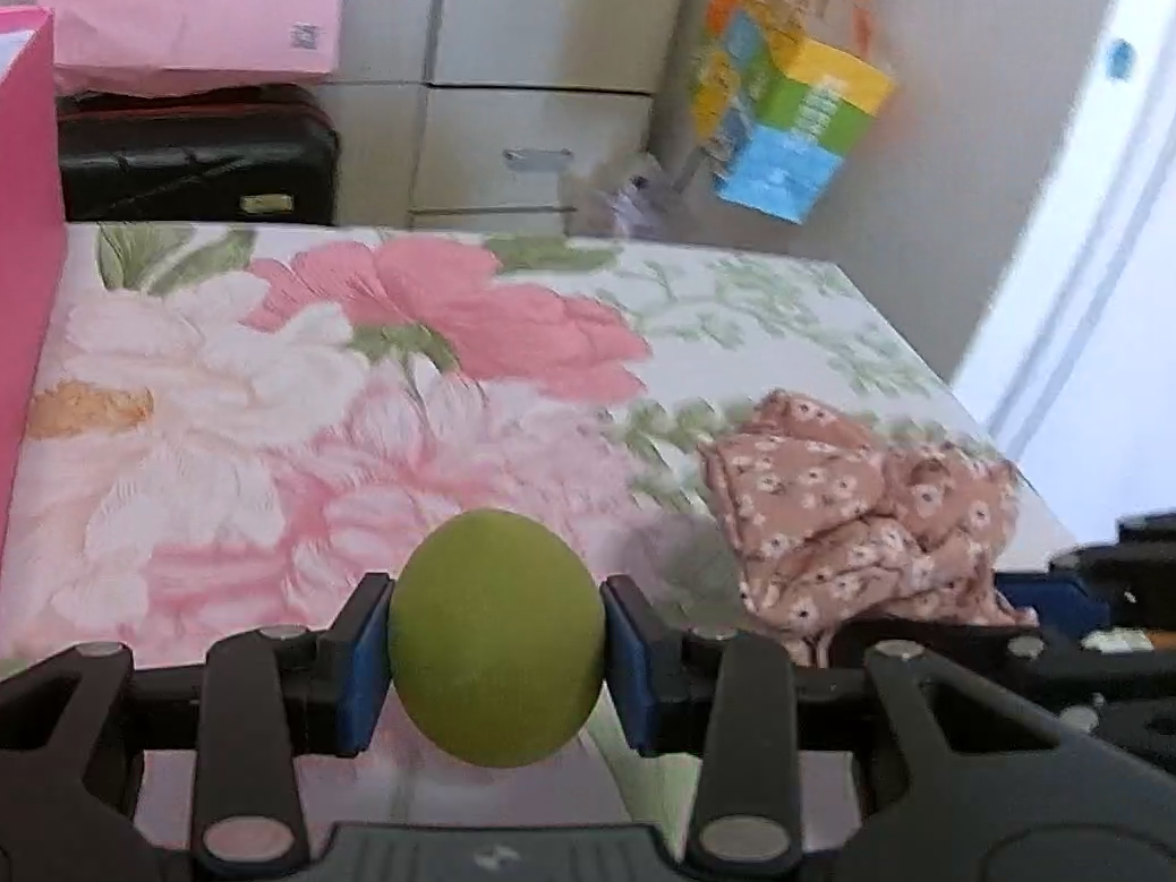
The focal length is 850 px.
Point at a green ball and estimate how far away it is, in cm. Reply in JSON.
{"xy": [495, 631], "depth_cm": 12.6}
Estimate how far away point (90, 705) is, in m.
0.08
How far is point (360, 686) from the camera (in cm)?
11.5
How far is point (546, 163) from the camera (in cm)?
118.0
